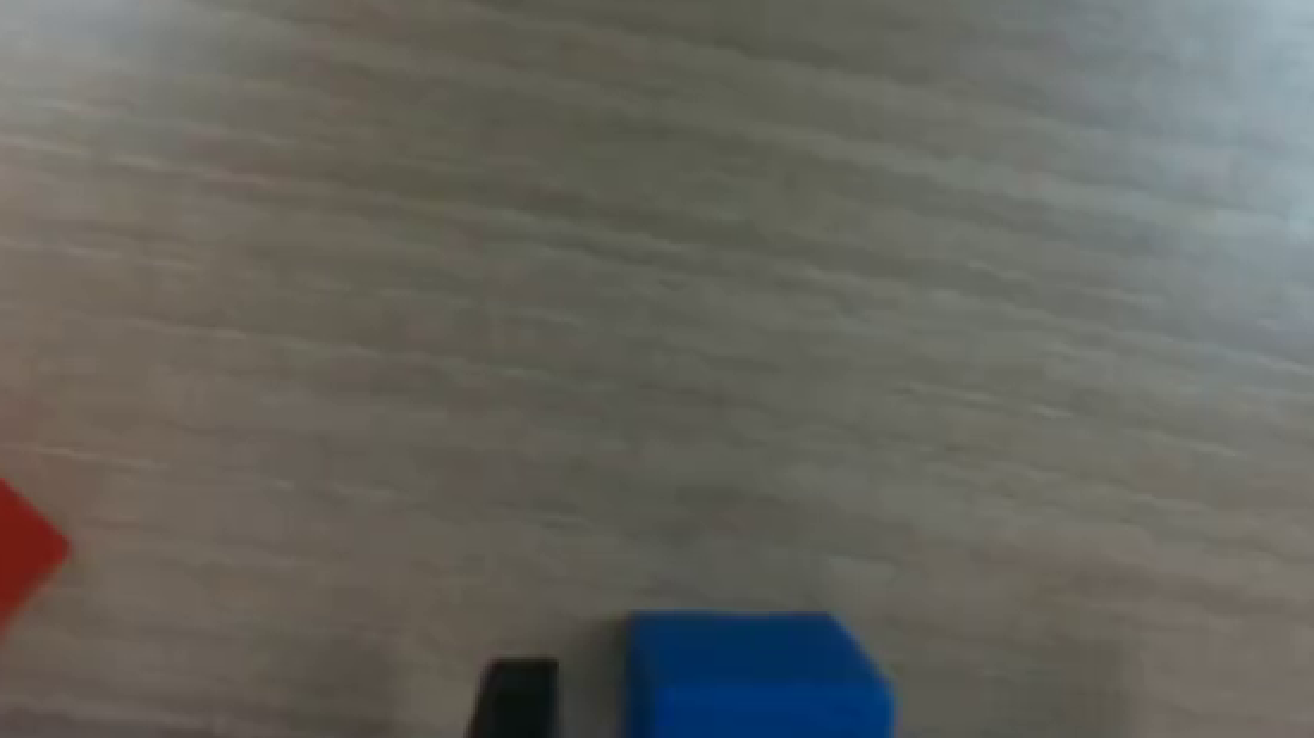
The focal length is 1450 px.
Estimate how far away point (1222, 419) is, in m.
0.179
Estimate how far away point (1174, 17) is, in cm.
17.8
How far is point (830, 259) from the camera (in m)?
0.174
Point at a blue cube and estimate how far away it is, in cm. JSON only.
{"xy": [760, 712], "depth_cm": 14.8}
